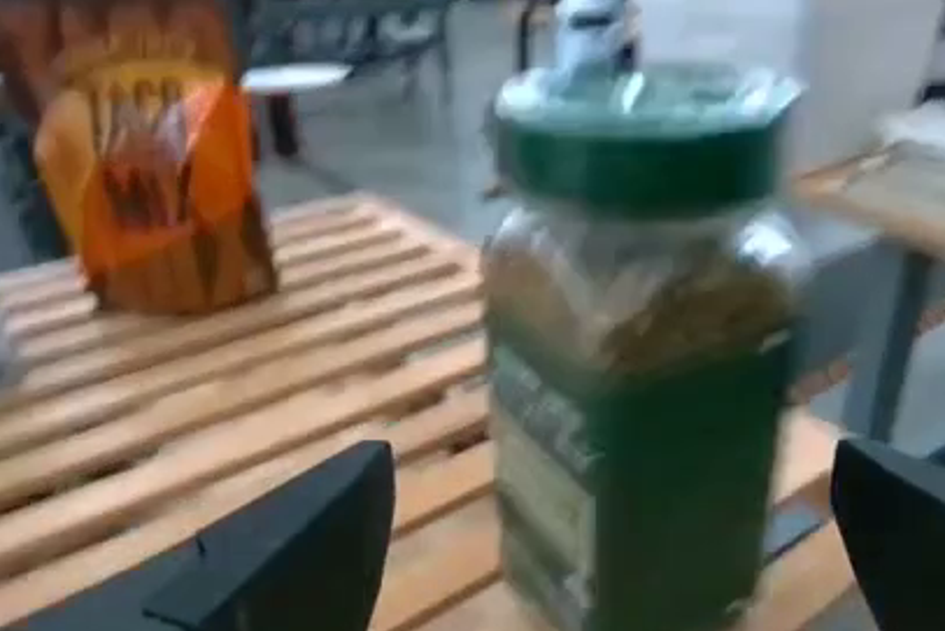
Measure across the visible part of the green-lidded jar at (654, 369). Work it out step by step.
True size ≈ 4.9 cm
Endpoints: (489, 369), (794, 369)
Apparent size = 794 − 489 = 305 px
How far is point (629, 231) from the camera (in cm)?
10.5
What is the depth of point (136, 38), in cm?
25.0
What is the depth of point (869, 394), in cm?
135.8
